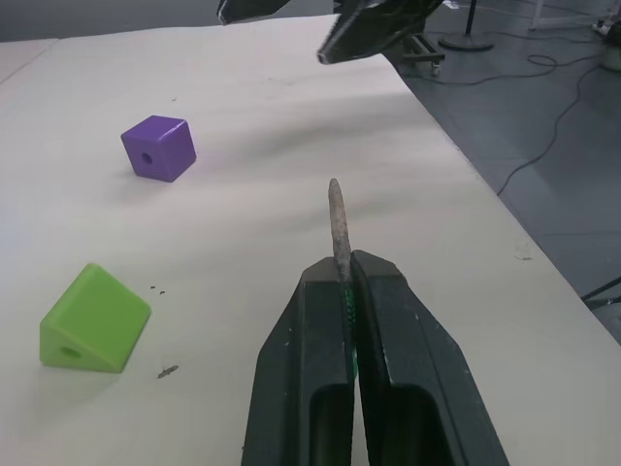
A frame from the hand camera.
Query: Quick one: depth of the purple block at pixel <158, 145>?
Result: 8.6in
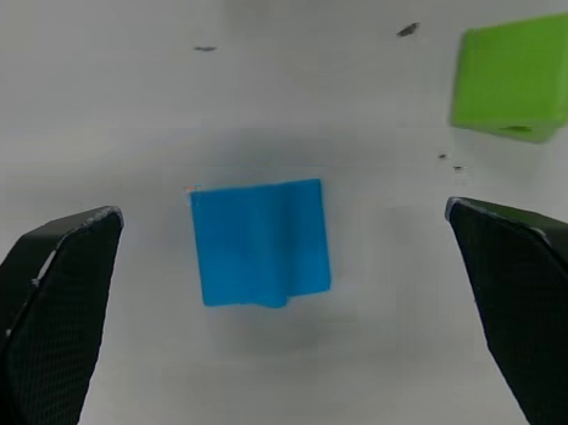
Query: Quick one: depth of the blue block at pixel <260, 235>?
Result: 4.5in
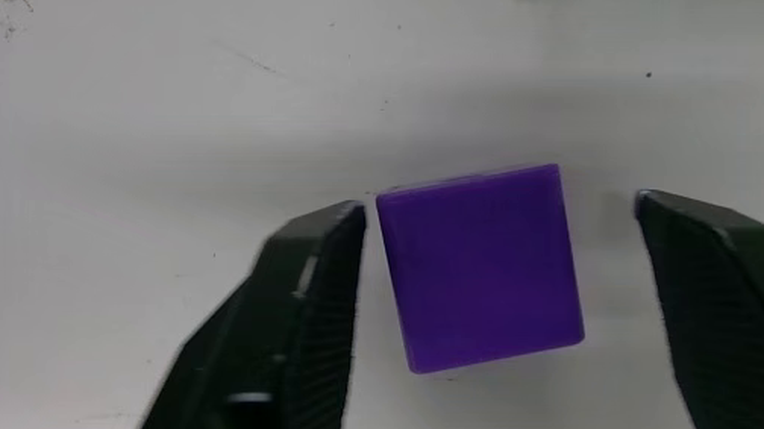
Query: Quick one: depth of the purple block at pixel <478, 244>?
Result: 3.7in
